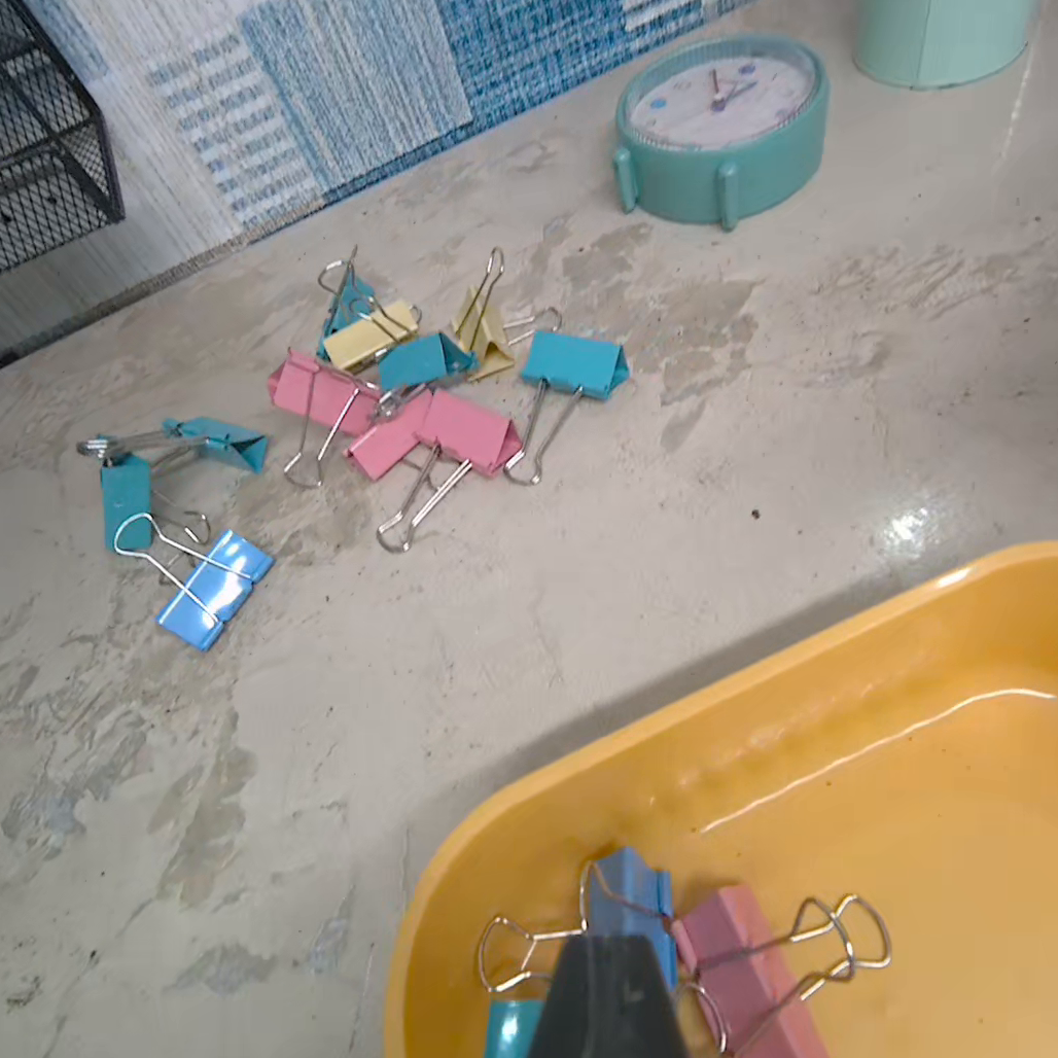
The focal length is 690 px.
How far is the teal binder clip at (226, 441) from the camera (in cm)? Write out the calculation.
Physical size ≈ 5.4 cm
Edge pixels: (168, 420), (264, 455)
Size in pixels = sqrt((264 - 168)^2 + (455 - 420)^2) = 102 px
Depth = focal length * physical size / size in pixels = 690 * 5.4 / 102 = 36.5 cm
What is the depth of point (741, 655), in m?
0.27
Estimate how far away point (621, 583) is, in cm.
29.5
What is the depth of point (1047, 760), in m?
0.23
